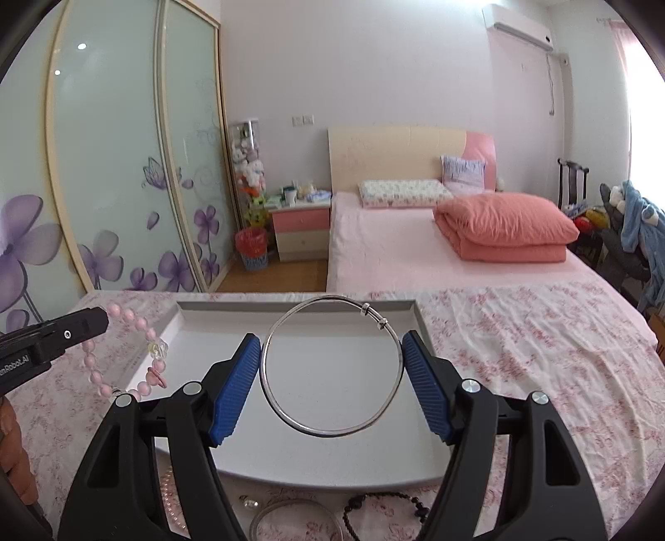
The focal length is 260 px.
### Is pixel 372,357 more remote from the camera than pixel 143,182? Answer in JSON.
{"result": false}

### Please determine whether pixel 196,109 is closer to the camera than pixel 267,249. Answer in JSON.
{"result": true}

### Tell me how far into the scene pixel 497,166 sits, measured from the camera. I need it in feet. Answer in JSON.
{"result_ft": 6.4}

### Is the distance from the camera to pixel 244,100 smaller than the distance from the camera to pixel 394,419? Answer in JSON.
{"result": false}

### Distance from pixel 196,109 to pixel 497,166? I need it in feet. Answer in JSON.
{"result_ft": 8.7}

